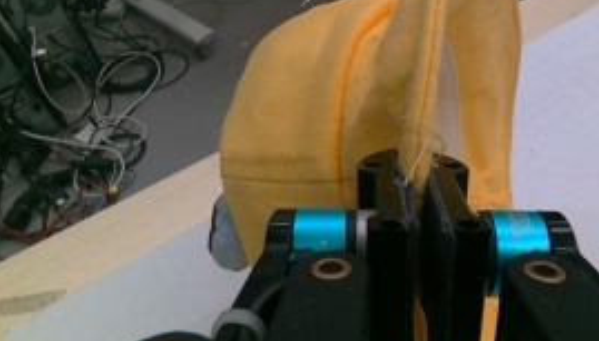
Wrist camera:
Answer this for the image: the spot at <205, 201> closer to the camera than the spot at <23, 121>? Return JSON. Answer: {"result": true}
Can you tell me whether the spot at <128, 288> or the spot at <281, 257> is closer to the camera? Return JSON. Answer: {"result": "spot at <281, 257>"}
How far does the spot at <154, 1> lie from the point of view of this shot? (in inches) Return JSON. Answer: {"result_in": 65.4}
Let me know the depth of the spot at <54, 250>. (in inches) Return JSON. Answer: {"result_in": 14.6}
